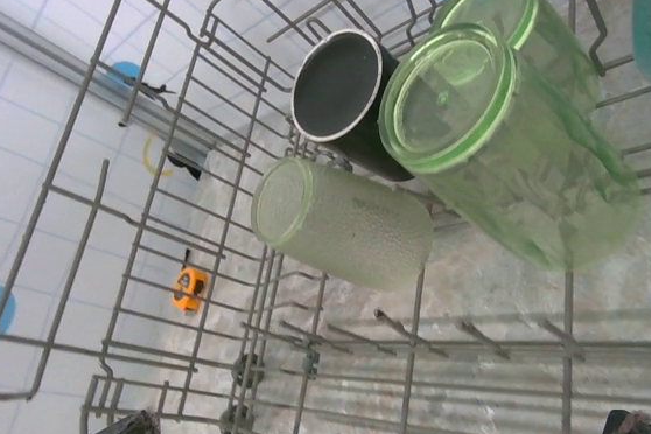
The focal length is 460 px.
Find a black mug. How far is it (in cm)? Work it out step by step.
Position in the image: (344, 76)
Endpoints: (337, 31), (354, 161)
Apparent size = sqrt((354 - 337)^2 + (161 - 31)^2) = 131 px
Actual size ≈ 8.9 cm
Depth = focal length * actual size / apparent size = 460 * 8.9 / 131 = 31.3 cm
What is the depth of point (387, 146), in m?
0.195
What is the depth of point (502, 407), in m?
0.303
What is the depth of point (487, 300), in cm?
33.8
